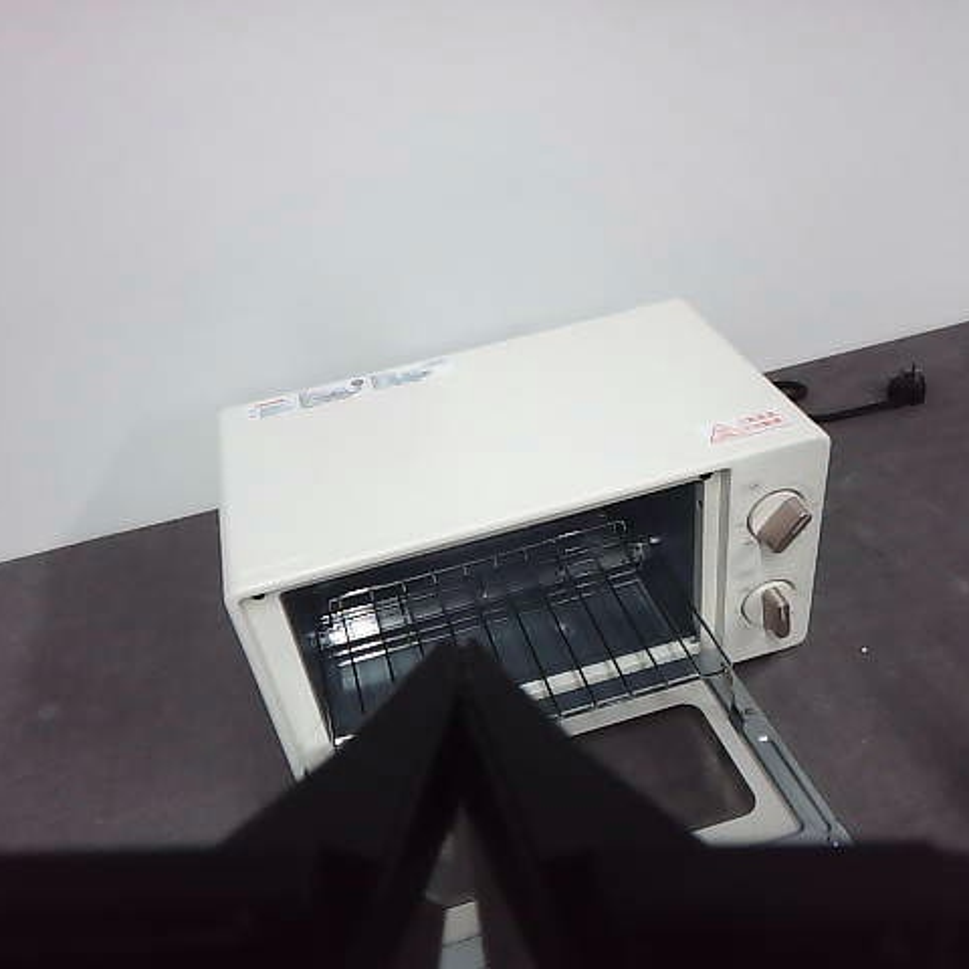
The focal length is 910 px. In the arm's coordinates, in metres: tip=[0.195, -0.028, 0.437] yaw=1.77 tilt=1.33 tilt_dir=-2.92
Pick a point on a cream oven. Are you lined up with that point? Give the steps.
Cream oven: at (523, 515)
Going straight down, the gripper lands: below the image
Offset right in the image ≈ 0.009 m
Offset up in the image ≈ 0.333 m
Image right, in the arm's axes = (cos(yaw), sin(yaw)) = (cos(1.77), sin(1.77)) = (-0.198, 0.980)
Image up, in the arm's axes = (-sin(yaw), cos(yaw)) = (-0.980, -0.198)
Move = offset right × image right + offset up × image up = 0.009 × (-0.198, 0.980) + 0.333 × (-0.980, -0.198) = (-0.328, -0.057) m
Goal = tip + move = (0.195, -0.028) + (-0.328, -0.057) = (-0.133, -0.085) m
Length of the move = √((-0.328)² + (-0.057)²) = 0.333 m
Lined up (within 0.02 m)? 0.333 ≥ 0.02, so no
